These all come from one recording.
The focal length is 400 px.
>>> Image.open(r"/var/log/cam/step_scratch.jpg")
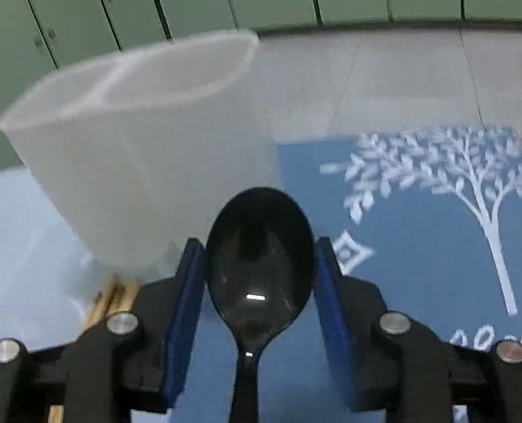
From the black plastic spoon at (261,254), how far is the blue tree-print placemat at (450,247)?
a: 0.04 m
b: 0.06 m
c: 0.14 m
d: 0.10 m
c: 0.14 m

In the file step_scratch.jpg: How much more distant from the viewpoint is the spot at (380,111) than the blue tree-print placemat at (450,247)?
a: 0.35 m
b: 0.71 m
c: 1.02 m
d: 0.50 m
c: 1.02 m

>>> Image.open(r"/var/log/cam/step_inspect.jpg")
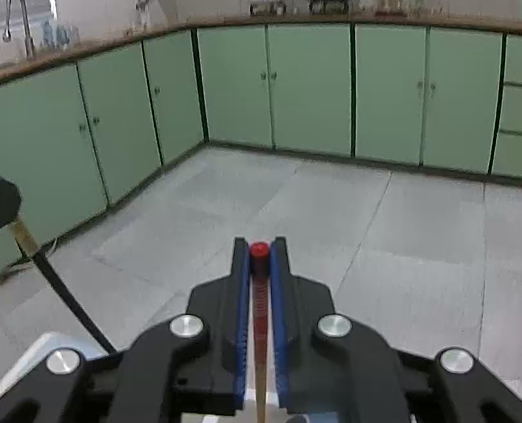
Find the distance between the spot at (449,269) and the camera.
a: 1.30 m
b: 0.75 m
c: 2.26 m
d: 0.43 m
a: 1.30 m

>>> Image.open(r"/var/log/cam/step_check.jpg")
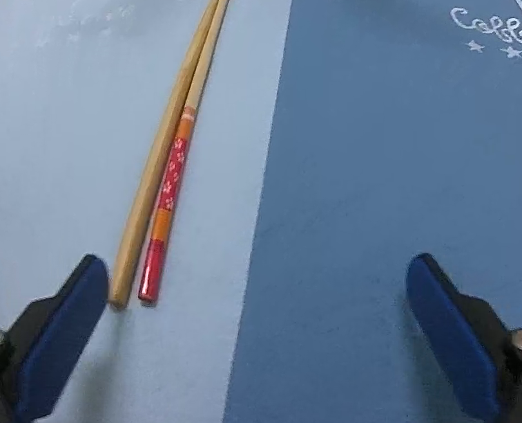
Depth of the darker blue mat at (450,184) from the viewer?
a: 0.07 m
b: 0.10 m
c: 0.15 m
c: 0.15 m

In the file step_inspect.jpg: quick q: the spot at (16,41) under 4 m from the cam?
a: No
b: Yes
b: Yes

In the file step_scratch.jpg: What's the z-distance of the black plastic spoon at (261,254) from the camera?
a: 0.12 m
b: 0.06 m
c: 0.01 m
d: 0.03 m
a: 0.12 m

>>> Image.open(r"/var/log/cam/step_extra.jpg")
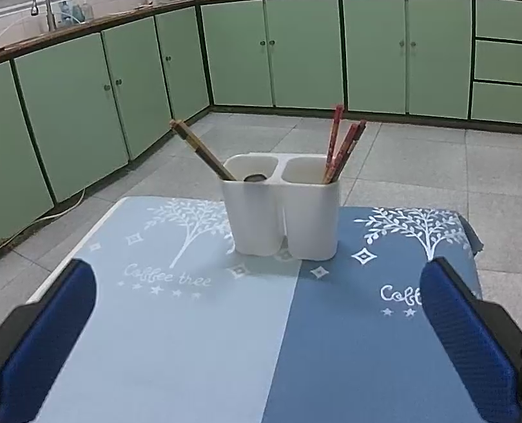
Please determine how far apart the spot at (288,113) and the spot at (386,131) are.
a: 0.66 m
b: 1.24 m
a: 0.66 m

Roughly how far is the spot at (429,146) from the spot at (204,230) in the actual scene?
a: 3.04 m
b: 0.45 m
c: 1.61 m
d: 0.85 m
c: 1.61 m

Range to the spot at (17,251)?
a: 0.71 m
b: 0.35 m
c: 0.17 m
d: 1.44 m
d: 1.44 m

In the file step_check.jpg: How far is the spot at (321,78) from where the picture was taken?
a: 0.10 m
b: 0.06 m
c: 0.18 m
c: 0.18 m

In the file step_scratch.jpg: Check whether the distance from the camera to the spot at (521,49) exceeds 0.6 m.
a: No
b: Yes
b: Yes

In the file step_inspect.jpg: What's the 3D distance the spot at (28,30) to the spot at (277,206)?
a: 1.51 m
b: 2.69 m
a: 1.51 m

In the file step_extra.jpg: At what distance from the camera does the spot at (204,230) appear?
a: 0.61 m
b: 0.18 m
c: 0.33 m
a: 0.61 m

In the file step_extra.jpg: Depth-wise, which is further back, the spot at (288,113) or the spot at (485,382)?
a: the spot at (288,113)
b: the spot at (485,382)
a: the spot at (288,113)

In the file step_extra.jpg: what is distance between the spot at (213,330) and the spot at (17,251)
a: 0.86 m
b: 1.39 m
b: 1.39 m

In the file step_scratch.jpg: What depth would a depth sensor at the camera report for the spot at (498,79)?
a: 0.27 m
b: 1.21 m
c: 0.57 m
b: 1.21 m

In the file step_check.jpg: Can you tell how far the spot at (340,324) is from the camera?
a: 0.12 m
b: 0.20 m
a: 0.12 m

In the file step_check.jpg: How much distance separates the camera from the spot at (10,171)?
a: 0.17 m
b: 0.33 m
a: 0.17 m

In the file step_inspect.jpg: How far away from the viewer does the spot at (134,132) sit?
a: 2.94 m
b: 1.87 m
b: 1.87 m

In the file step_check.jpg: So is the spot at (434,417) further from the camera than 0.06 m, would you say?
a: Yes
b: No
a: Yes

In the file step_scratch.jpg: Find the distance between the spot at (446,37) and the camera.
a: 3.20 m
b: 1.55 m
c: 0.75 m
b: 1.55 m

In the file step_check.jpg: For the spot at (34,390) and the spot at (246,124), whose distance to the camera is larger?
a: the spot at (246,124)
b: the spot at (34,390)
a: the spot at (246,124)

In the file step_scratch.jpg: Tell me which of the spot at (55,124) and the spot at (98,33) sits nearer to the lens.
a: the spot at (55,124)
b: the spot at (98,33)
a: the spot at (55,124)

